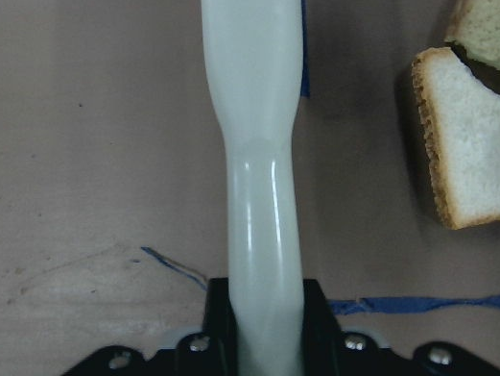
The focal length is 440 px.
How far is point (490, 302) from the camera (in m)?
0.27
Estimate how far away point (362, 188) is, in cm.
28.6
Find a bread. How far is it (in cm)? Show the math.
Pixel: (481, 145)
Endpoints: (468, 68), (497, 219)
Apparent span = sqrt((497 - 468)^2 + (219 - 68)^2) = 154 px
True span ≈ 9.1 cm
Distance from the camera = focal length * true span / apparent span = 440 * 9.1 / 154 = 26.0 cm
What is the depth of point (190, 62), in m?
0.31
